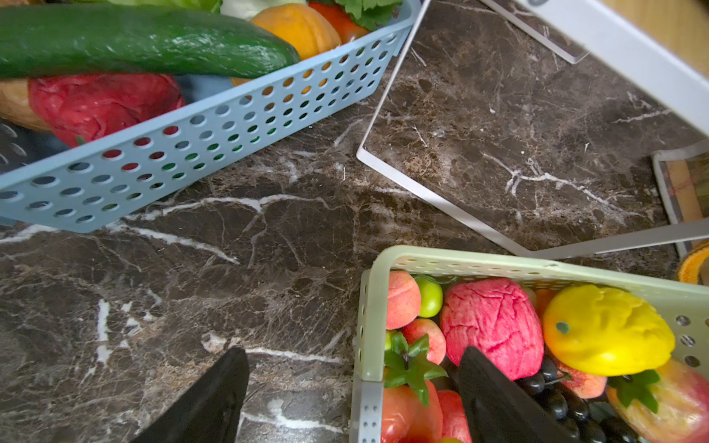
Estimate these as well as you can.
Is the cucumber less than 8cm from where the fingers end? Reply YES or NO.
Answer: NO
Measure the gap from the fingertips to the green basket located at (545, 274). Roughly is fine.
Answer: 15cm
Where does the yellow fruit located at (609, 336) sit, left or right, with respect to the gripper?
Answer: Right
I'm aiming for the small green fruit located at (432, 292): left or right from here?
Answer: Right
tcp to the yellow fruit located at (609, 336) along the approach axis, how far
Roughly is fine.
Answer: 4cm
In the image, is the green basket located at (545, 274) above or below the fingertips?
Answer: Above
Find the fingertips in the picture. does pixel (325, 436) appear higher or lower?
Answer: Lower
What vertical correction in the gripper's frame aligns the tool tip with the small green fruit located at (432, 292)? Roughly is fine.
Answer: 4cm down
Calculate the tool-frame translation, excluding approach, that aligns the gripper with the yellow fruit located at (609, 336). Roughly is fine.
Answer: 15cm right, then 3cm down
